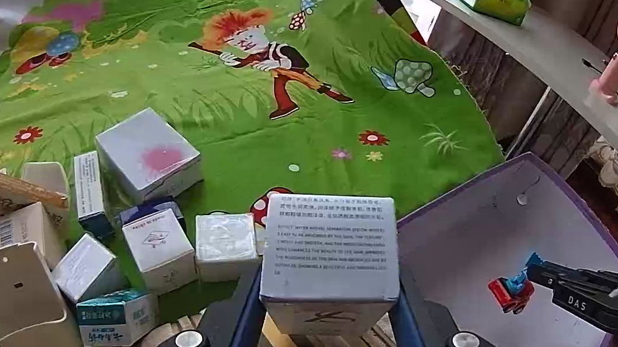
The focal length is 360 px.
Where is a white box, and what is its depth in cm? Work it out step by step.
Pixel: (329, 259)
Edges: (264, 262), (398, 267)
Size in the image = √((398 − 264)² + (267 − 262)²) = 134 px
Actual size ≈ 3.9 cm
Distance from the camera = focal length × actual size ÷ size in the image = 360 × 3.9 ÷ 134 = 10.5 cm
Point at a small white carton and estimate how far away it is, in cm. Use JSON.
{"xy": [86, 273], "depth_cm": 19.4}
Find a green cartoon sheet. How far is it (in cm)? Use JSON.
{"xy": [261, 46], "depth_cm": 50.6}
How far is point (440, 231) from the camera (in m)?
0.457
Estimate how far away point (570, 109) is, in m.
1.250
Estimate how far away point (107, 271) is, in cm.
20.3
